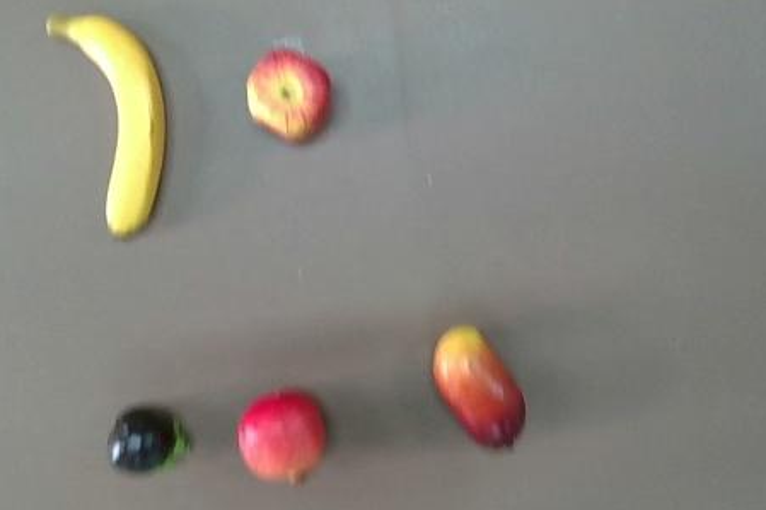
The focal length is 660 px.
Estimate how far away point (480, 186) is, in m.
0.601
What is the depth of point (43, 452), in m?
0.650
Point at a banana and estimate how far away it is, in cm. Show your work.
Pixel: (115, 50)
Endpoints: (90, 16), (151, 209)
Span in pixels = sqrt((151 - 90)^2 + (209 - 16)^2) = 202 px
Real span: about 16.8 cm
Distance = focal length * real span / span in pixels = 660 * 16.8 / 202 = 54.9 cm
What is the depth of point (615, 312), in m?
0.628
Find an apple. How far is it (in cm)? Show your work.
Pixel: (289, 92)
Endpoints: (253, 71), (327, 117)
Span in pixels = sqrt((327 - 253)^2 + (117 - 71)^2) = 87 px
Real span: about 6.9 cm
Distance = focal length * real span / span in pixels = 660 * 6.9 / 87 = 52.3 cm
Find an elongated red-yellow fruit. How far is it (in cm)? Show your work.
Pixel: (475, 382)
Endpoints: (442, 336), (514, 440)
Span in pixels = sqrt((514 - 442)^2 + (440 - 336)^2) = 126 px
Real span: about 11.5 cm
Distance = focal length * real span / span in pixels = 660 * 11.5 / 126 = 60.2 cm
